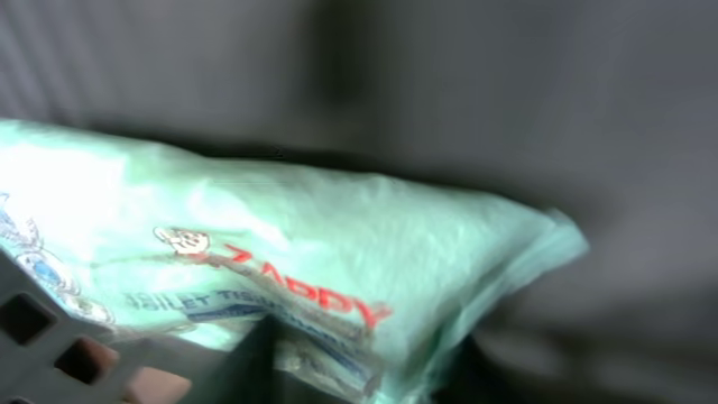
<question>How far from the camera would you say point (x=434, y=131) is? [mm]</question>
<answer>About 81mm.</answer>
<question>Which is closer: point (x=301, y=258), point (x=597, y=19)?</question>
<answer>Should be point (x=597, y=19).</answer>
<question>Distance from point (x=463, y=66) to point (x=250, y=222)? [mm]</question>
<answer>That's roughly 57mm.</answer>
